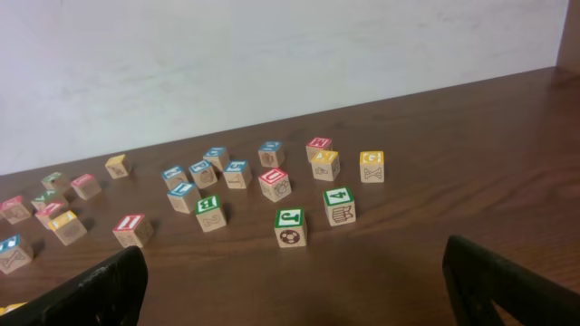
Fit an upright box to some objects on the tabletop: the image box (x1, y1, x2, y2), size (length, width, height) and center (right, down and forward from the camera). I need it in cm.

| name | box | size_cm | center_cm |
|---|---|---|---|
| wooden alphabet block | [275, 208, 307, 248] | [3.3, 2.8, 3.1] | [0.3, 7.3, 32.3] |
| wooden alphabet block | [324, 187, 356, 226] | [3.1, 2.5, 3.1] | [5.7, 5.1, 33.8] |

